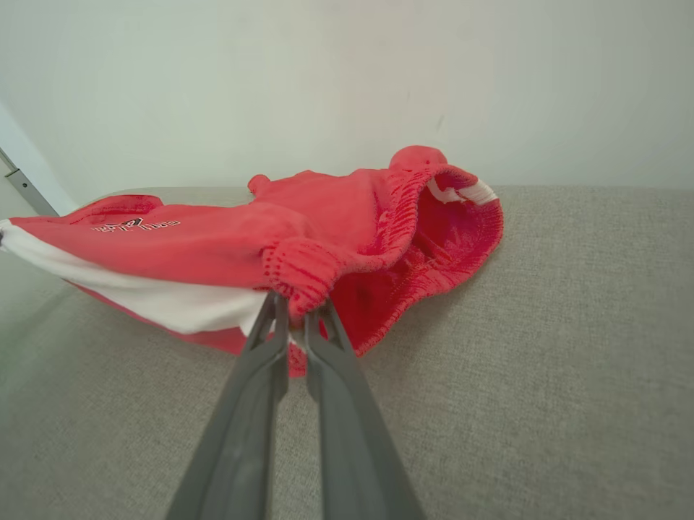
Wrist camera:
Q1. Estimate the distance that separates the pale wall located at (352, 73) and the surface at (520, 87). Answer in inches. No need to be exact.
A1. 7

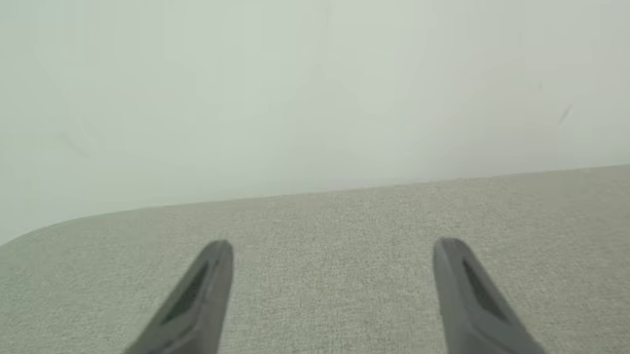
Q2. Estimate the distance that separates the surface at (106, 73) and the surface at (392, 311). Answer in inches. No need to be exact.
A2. 18

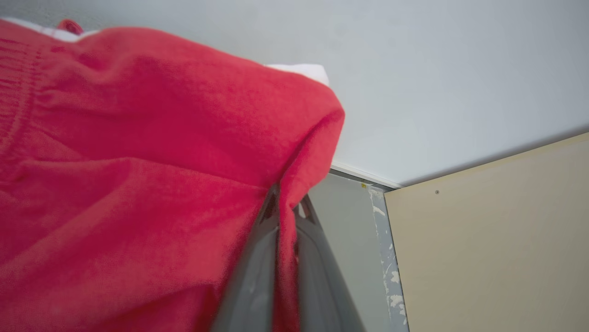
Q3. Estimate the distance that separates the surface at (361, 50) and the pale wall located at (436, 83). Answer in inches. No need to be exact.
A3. 6

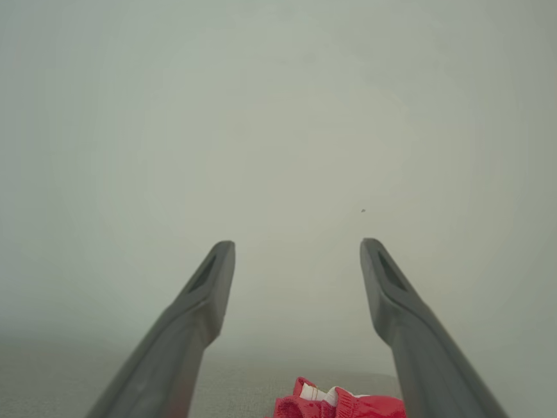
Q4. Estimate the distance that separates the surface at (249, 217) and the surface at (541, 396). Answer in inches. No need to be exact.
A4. 27

